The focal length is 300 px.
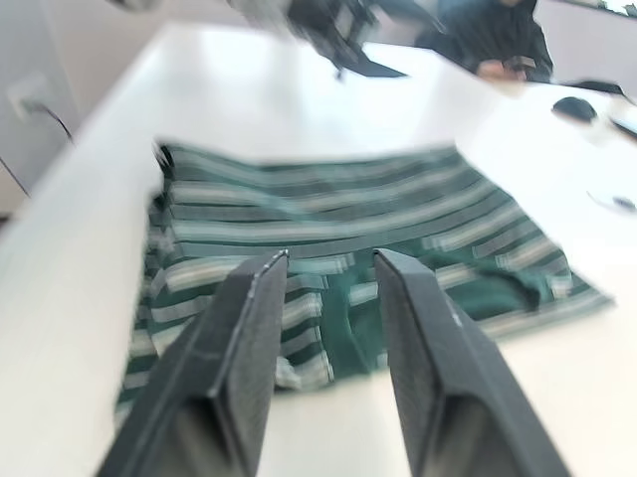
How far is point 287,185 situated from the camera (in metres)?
0.294

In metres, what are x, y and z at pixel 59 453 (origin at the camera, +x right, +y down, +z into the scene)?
(-0.118, 0.090, 0.133)

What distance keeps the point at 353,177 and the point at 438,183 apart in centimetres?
9.5

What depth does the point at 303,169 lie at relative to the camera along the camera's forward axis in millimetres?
321

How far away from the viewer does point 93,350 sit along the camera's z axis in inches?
6.62

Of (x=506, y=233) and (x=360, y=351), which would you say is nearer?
(x=360, y=351)

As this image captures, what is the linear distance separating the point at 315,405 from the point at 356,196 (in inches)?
7.79

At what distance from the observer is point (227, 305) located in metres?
0.066

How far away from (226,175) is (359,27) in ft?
0.635

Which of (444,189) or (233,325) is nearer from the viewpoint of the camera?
(233,325)

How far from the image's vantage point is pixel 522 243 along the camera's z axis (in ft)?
0.880

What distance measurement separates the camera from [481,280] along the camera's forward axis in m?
0.233

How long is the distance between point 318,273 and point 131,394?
125mm

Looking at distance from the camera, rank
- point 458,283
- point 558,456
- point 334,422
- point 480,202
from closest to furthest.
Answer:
point 558,456 < point 334,422 < point 458,283 < point 480,202

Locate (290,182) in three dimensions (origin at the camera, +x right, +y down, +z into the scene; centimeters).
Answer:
(-3.1, -7.0, 29.9)

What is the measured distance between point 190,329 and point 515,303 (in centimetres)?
23.4

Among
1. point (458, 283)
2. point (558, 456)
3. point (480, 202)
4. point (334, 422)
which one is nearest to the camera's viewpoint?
point (558, 456)

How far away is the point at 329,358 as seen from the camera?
0.559 ft

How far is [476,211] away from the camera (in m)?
0.299

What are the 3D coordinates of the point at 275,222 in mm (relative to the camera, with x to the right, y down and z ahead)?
(-38, -25, 245)

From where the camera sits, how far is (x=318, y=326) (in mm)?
180

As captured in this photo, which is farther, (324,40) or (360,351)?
(324,40)

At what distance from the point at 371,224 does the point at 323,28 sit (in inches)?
8.03
